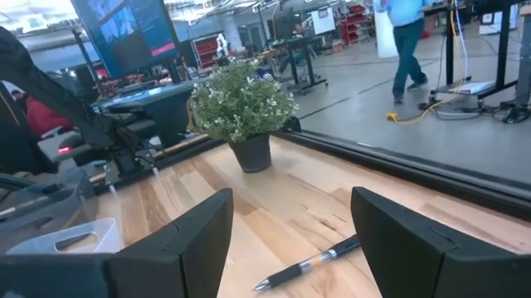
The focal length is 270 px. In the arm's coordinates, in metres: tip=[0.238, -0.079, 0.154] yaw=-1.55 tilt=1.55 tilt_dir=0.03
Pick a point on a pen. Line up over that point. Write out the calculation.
Pen: at (349, 244)
Where the gripper would land: below the picture
Gap right in the picture: about 0.050 m
Gap up in the picture: about 0.148 m
Picture right, in the arm's axes = (cos(yaw), sin(yaw)) = (cos(-1.55), sin(-1.55)) = (0.021, -1.000)
Picture up, in the arm's axes = (-sin(yaw), cos(yaw)) = (1.000, 0.021)
Move = gap right * picture right + gap up * picture up = 0.050 * (0.021, -1.000) + 0.148 * (1.000, 0.021) = (0.149, -0.047) m
New position = tip + move = (0.238, -0.079) + (0.149, -0.047) = (0.387, -0.126) m
Length of the move = sqrt(0.149^2 + (-0.047)^2) = 0.156 m
Already lined up (within 0.02 m)? 0.156 >= 0.02, so no
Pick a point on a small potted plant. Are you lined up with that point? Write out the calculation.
Small potted plant: at (241, 104)
Where the gripper would land: below the picture
Gap right in the picture: about -0.067 m
Gap up in the picture: about 0.382 m
Picture right, in the arm's axes = (cos(yaw), sin(yaw)) = (cos(-1.55), sin(-1.55)) = (0.021, -1.000)
Picture up, in the arm's axes = (-sin(yaw), cos(yaw)) = (1.000, 0.021)
Move = gap right * picture right + gap up * picture up = -0.067 * (0.021, -1.000) + 0.382 * (1.000, 0.021) = (0.381, 0.075) m
New position = tip + move = (0.238, -0.079) + (0.381, 0.075) = (0.619, -0.004) m
Length of the move = sqrt(0.381^2 + 0.075^2) = 0.388 m
Lined up (within 0.02 m)? 0.388 >= 0.02, so no
